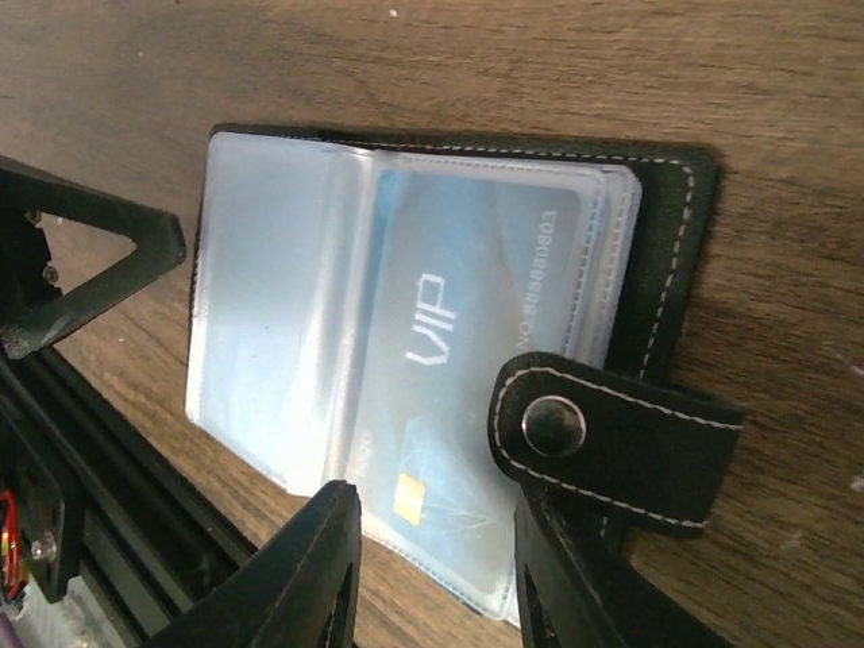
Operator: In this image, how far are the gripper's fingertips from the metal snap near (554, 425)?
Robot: The distance separating the metal snap near (554, 425) from the fingertips is 28 millimetres.
